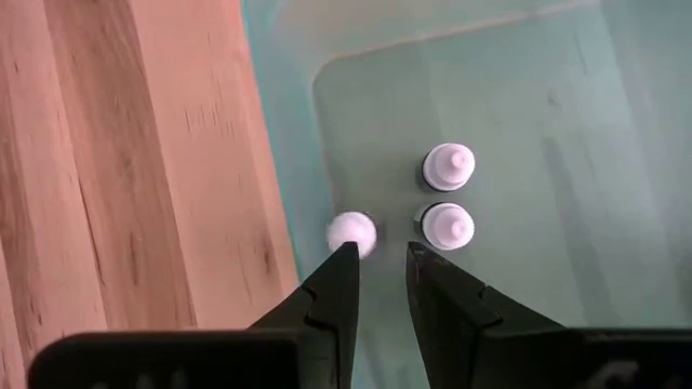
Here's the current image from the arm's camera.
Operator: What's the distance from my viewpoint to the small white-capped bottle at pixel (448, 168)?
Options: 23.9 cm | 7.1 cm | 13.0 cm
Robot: 13.0 cm
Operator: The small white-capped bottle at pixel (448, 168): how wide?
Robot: 2.1 cm
